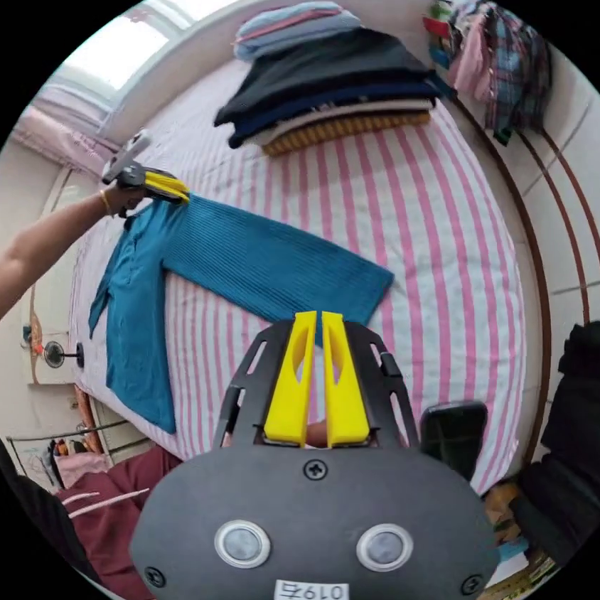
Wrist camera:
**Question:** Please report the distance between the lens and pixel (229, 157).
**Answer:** About 40.0 centimeters

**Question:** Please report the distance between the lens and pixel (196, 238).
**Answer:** About 38.2 centimeters

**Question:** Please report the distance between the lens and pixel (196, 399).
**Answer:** About 34.0 centimeters

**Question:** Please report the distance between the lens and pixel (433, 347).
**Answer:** About 20.0 centimeters

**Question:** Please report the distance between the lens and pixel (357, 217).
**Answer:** About 25.6 centimeters

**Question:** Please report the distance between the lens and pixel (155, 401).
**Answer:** About 39.2 centimeters

